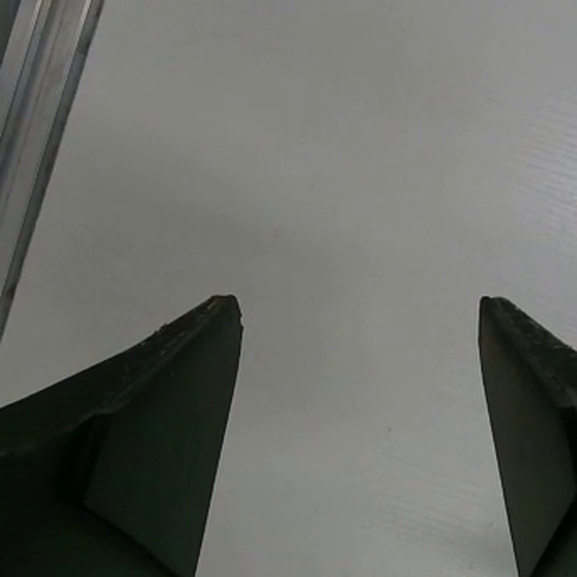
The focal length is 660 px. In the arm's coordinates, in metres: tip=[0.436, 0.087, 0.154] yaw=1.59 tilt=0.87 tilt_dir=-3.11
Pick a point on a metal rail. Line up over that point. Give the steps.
Metal rail: pixel (24, 147)
Where the gripper would land: (373, 269)
Offset right in the image ≈ -0.160 m
Offset up in the image ≈ 0.057 m
Image right, in the arm's axes = (cos(yaw), sin(yaw)) = (cos(1.59), sin(1.59)) = (-0.019, 1.000)
Image up, in the arm's axes = (-sin(yaw), cos(yaw)) = (-1.000, -0.019)
Move = offset right * image right + offset up * image up = -0.160 * (-0.019, 1.000) + 0.057 * (-1.000, -0.019) = (-0.054, -0.161) m
Target = tip + move = (0.436, 0.087) + (-0.054, -0.161) = (0.382, -0.074) m
Length of the move = sqrt((-0.054)^2 + (-0.161)^2) = 0.170 m
Lined up already (within 0.02 m)? 0.170 >= 0.02, so no
